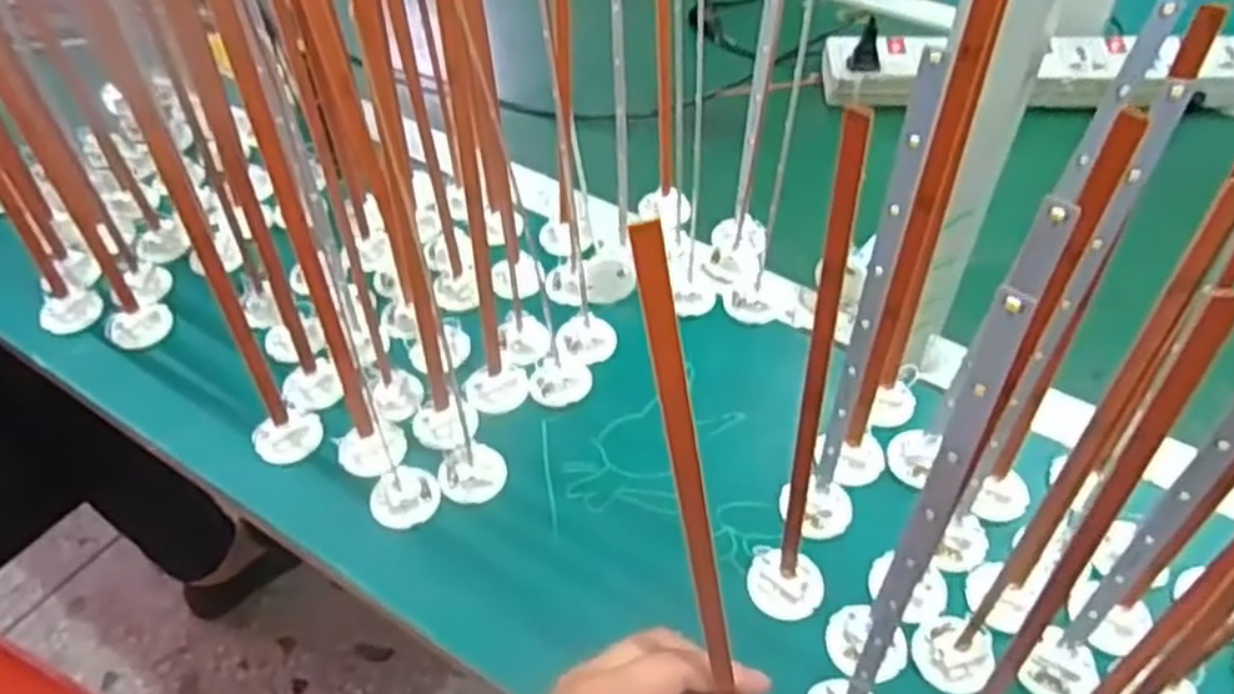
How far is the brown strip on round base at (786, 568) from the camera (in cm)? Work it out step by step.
Opposite edges: (845, 109), (795, 619)
Physical size: about 21.5 cm
Size in pixels = sqrt((845 - 795)^2 + (619 - 109)^2) = 512 px
Focal length: about 920 px
Distance = focal length * physical size / size in pixels = 920 * 21.5 / 512 = 38.6 cm
